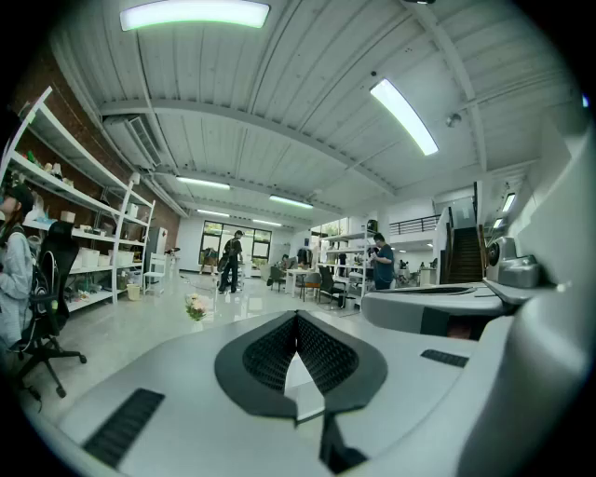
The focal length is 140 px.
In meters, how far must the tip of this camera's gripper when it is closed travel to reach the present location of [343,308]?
3.463

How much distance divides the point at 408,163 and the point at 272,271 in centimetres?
440.5

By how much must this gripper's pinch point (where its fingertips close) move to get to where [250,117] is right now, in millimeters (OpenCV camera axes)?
(-624, -1666, 1363)

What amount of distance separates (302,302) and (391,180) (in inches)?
143.53

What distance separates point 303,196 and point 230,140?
2.441 m

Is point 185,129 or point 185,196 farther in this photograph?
point 185,196

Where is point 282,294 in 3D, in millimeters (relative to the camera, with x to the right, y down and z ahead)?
(-421, 1703, 4085)

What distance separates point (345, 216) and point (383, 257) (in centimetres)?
224.1

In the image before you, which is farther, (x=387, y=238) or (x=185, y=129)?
(x=387, y=238)

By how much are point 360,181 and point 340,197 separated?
961 millimetres

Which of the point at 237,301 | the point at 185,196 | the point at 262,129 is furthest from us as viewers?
the point at 185,196

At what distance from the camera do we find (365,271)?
2954 millimetres

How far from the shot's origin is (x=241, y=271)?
4483mm

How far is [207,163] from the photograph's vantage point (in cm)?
253.0

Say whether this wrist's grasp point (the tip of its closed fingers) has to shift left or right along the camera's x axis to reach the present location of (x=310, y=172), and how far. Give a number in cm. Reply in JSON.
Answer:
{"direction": "right", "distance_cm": 29.6}

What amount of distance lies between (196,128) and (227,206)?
11.096ft

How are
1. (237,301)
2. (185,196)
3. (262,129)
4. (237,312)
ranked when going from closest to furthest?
1. (262,129)
2. (237,312)
3. (237,301)
4. (185,196)

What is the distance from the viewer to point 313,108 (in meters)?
1.406

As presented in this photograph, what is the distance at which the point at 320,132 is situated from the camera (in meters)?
1.793

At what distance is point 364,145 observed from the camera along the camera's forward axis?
1.914m

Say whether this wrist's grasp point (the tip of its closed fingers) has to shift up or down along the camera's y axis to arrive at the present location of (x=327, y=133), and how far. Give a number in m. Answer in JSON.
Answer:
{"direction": "up", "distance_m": 1.636}

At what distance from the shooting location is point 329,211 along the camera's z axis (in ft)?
14.396

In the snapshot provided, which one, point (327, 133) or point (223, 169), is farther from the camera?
point (223, 169)

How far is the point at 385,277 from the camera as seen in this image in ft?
8.185

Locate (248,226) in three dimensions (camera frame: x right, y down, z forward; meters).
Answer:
(-2.001, -0.502, 5.630)

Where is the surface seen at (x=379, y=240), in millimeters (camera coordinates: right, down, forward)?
(1687, 39, 2613)

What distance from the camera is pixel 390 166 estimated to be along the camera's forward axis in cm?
225.2
